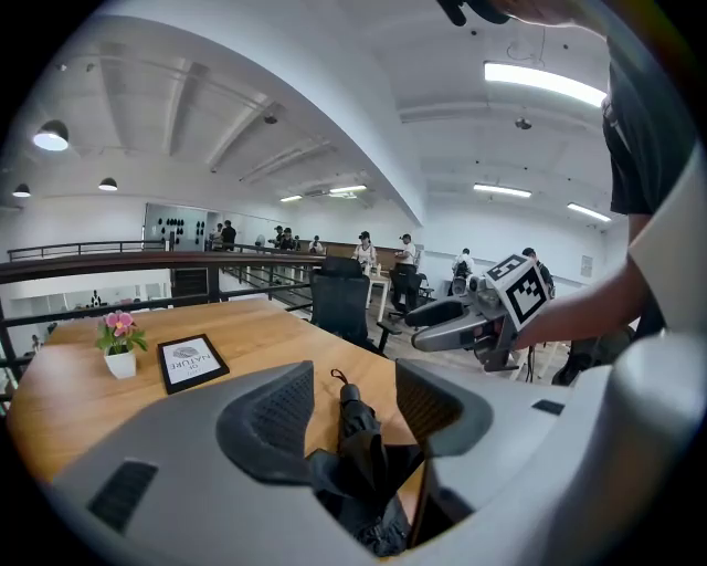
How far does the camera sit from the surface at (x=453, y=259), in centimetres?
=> Estimated at 396.7cm.
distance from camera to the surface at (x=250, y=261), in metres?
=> Maybe 0.865m.
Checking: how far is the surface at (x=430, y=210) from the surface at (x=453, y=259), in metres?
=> It's about 1.474m.
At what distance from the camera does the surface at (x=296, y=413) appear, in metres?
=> About 0.083m.
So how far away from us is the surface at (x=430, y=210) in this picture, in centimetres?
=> Maybe 416.1cm.
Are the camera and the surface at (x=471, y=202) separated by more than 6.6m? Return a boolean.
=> false
